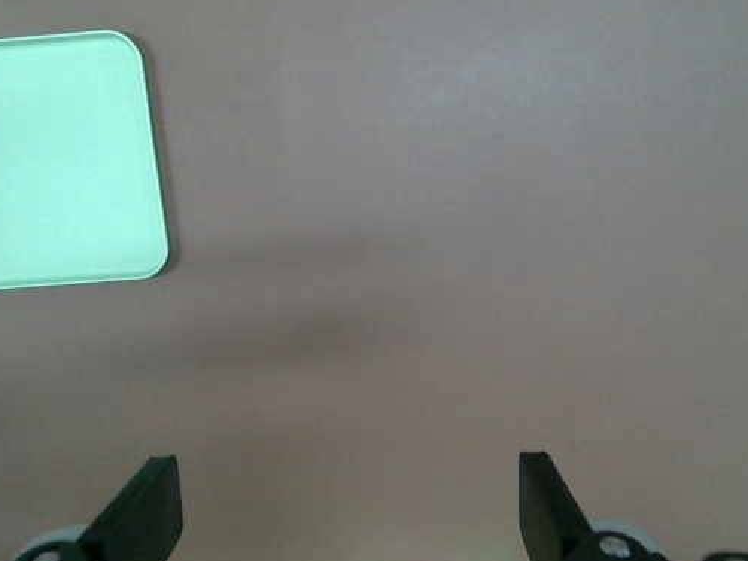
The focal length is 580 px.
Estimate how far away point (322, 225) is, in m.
0.636
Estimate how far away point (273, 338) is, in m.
0.659
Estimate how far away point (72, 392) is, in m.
0.675
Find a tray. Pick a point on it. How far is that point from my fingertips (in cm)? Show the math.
Where the fingertips would meet: at (350, 462), depth ~ 16.4 cm
Tray: at (35, 176), depth ~ 62.5 cm
Forward = object depth - fingertip depth = 62.5 - 16.4 = 46.1 cm
Right of the fingertips ~ -37.5 cm
Down from the fingertips ~ -14.3 cm
Straight-line distance = sqrt(forward**2 + right**2 + down**2) = sqrt(46.1**2 + (-37.5)**2 + (-14.3)**2) = 61.1 cm
